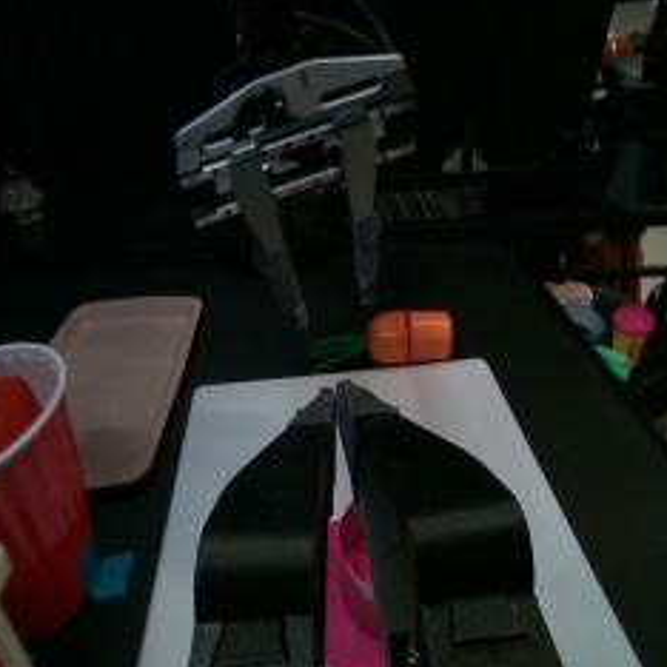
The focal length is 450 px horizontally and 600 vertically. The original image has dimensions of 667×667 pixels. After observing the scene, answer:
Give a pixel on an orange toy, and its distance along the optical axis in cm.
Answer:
(411,334), 40.6 cm

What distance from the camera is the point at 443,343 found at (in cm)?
40.7

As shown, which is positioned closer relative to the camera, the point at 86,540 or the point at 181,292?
the point at 86,540

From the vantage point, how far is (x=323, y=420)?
115mm

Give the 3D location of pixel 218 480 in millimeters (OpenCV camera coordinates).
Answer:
(-86, 82, 330)

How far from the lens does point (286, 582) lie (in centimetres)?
7.0

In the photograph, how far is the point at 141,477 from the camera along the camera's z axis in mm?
326

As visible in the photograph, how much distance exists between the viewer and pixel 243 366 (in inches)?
16.72

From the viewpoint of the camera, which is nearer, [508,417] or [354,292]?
[508,417]

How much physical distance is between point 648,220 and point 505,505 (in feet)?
2.22

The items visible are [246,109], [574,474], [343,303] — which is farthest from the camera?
[343,303]

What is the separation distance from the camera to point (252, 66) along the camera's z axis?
0.27 m

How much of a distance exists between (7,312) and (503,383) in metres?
0.55

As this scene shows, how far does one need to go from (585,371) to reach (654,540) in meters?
0.14

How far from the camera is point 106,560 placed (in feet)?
0.95

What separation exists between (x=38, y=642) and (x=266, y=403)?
196 mm

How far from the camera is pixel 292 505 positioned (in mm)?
79

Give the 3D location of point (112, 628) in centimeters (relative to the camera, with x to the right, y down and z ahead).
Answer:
(-13.0, 13.0, 25.7)
